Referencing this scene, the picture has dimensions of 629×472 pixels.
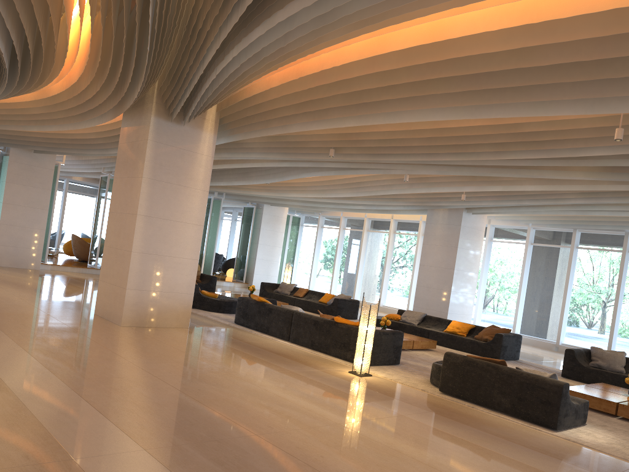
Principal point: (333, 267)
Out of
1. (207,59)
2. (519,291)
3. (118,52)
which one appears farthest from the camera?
(519,291)

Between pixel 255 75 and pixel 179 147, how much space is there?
2.81m

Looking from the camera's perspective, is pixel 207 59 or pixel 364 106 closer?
pixel 207 59

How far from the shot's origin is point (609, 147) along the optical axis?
7.20 metres

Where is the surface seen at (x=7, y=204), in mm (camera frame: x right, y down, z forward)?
(-9630, -1865, 16107)

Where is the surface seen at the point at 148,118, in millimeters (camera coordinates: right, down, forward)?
(-3084, -2485, 9080)

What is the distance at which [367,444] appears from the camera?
4866 millimetres

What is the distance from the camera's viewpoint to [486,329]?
12.4m

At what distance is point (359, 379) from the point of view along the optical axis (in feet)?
25.0

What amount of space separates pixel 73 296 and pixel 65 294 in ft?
1.16

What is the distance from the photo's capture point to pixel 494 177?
10924mm

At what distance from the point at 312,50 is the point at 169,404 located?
4.19 metres

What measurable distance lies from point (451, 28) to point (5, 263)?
613 inches

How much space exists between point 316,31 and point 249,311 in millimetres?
6486

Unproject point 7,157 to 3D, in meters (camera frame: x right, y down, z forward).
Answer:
(-9.65, -3.27, 16.13)

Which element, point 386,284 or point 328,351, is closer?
point 328,351

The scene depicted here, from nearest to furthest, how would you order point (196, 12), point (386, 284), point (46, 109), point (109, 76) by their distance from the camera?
1. point (196, 12)
2. point (109, 76)
3. point (46, 109)
4. point (386, 284)

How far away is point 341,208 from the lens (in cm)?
2016

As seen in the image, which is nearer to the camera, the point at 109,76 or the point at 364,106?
the point at 364,106

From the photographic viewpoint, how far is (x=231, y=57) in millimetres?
5652

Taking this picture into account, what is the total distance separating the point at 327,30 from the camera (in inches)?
208

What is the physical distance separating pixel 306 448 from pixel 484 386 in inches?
127

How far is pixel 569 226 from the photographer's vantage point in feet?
50.4
